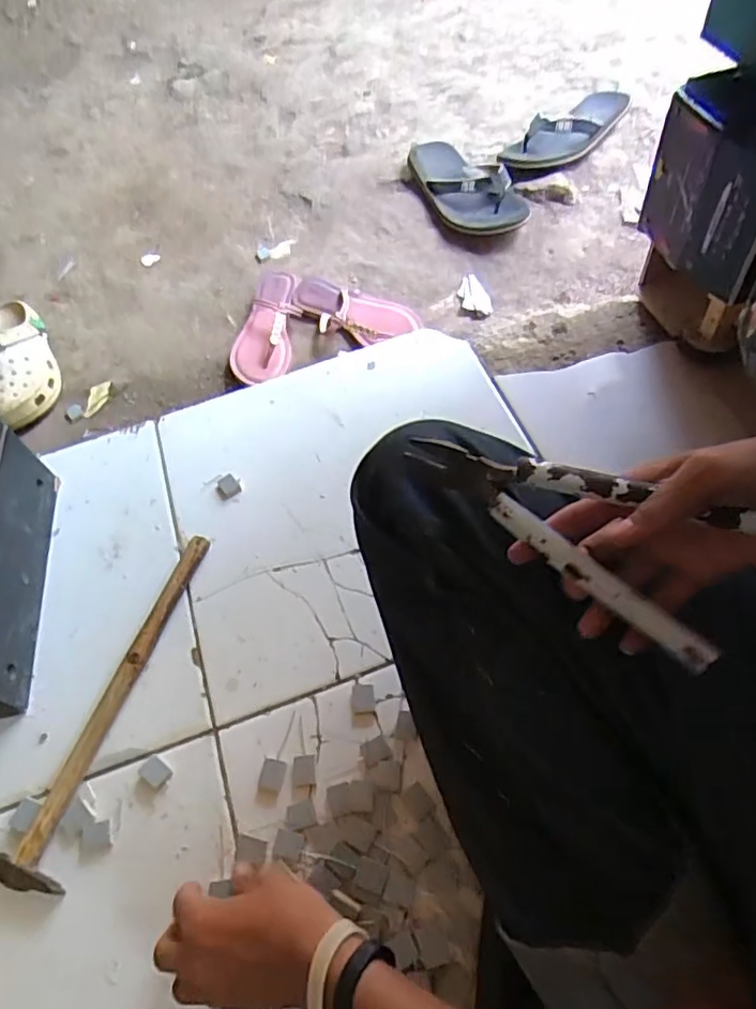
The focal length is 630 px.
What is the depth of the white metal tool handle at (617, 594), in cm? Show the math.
Endpoints: (493, 502), (711, 664)
Actual size ≈ 15.8 cm
Size in the image = √((711 − 493)² + (664 − 502)²) = 272 px
Depth = focal length × actual size ÷ size in the image = 630 × 15.8 ÷ 272 = 36.6 cm
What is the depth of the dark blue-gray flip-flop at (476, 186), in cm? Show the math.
Endpoints: (407, 166), (529, 215)
Actual size ≈ 21.5 cm
Size in the image = √((529 − 407)² + (215 − 166)²) = 131 px
Depth = focal length × actual size ÷ size in the image = 630 × 21.5 ÷ 131 = 103.4 cm
